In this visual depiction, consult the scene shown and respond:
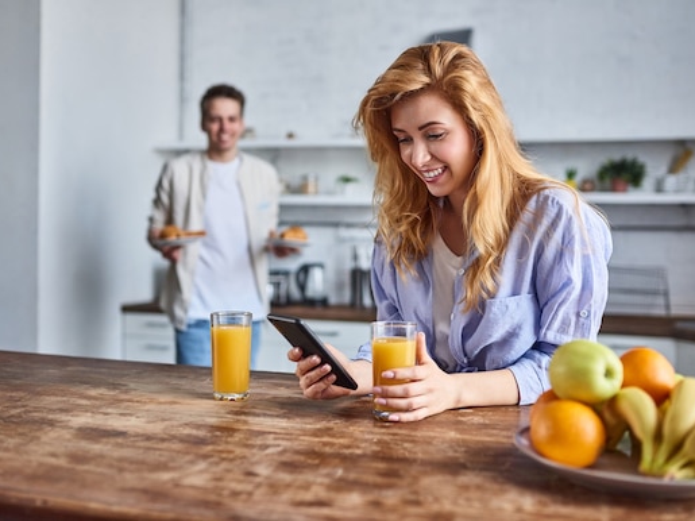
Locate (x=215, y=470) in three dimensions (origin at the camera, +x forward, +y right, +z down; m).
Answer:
(1.17, -0.19, 0.29)

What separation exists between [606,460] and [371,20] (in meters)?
3.95

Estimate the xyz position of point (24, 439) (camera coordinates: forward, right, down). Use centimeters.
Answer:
(135, -52, 29)

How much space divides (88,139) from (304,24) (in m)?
1.48

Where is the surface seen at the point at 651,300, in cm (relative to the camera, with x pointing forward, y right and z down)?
(438, 161, 21)

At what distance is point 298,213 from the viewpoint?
4991 millimetres

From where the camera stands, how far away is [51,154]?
3870 mm

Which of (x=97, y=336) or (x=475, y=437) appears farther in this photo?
(x=97, y=336)

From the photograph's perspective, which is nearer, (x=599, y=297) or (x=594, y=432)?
(x=594, y=432)

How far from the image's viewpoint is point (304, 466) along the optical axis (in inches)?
46.7

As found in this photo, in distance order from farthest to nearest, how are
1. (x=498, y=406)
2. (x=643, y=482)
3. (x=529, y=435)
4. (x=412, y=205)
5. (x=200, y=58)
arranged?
(x=200, y=58)
(x=412, y=205)
(x=498, y=406)
(x=529, y=435)
(x=643, y=482)

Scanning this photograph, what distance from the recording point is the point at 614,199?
4.18 metres

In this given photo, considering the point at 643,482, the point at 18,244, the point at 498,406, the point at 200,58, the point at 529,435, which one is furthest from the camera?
the point at 200,58

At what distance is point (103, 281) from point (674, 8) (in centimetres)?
327

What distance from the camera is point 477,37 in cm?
457

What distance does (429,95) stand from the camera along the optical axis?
1.73 meters

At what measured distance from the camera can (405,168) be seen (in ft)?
6.41

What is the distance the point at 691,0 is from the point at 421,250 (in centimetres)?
314

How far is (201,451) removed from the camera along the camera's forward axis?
1.27 metres

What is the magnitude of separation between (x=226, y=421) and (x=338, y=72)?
362 centimetres

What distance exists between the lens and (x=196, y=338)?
12.5 ft

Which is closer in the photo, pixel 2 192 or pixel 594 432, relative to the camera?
pixel 594 432

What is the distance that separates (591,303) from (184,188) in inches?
103
